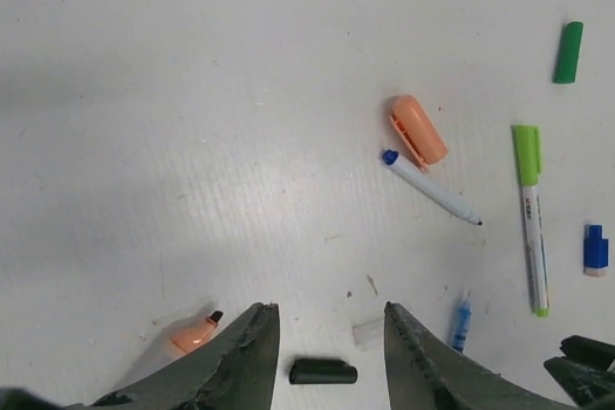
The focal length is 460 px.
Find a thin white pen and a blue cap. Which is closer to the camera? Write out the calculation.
Thin white pen: at (448, 199), depth ≈ 28.9 cm
Blue cap: at (595, 246), depth ≈ 35.2 cm
Comparison: 28.9 < 35.2
Answer: thin white pen
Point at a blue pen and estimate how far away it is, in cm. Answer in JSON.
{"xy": [463, 314], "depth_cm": 31.1}
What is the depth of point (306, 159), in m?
0.254
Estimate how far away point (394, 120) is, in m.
0.263
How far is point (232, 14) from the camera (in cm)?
22.7
